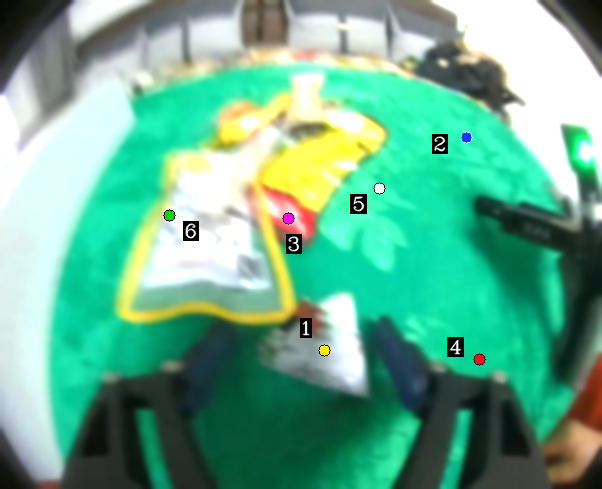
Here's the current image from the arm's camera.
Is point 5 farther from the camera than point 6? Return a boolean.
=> true
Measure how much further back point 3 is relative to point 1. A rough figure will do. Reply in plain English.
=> Behind point 1, at a greater camera distance, sits point 3, by 7 cm.
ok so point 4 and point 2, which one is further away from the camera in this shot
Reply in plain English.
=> Out of point 4 and point 2, the one further from the camera is point 2.
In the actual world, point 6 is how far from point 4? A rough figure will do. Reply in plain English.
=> Straight-line distance, point 6 to point 4: 23 cm.
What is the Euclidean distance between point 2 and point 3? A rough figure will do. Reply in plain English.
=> In the real scene, point 2 and point 3 are separated by 35 cm, point to point.
